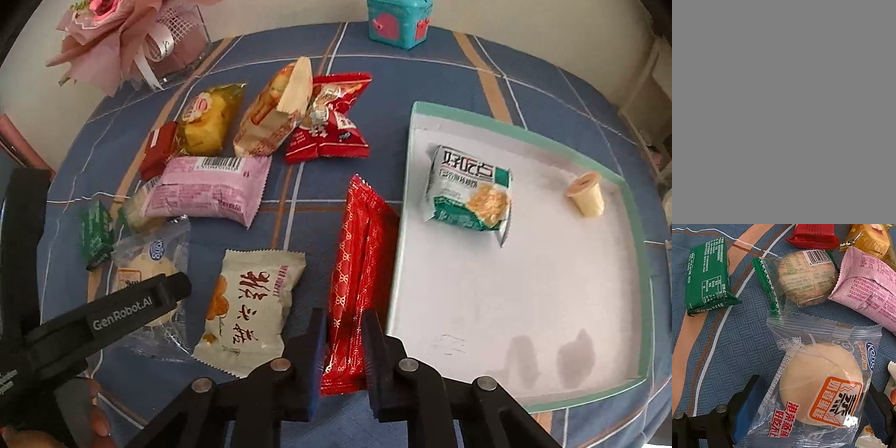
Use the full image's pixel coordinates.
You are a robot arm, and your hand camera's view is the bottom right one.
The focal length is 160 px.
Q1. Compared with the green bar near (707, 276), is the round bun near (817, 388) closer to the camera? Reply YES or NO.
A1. YES.

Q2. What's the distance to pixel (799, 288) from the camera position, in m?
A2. 0.114 m.

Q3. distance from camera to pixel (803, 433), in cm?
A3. 7.5 cm.

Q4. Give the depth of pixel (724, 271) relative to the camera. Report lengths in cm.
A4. 11.5 cm.

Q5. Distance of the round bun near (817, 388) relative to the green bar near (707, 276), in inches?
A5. 4.6 in.

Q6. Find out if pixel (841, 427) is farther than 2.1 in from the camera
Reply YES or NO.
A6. YES.

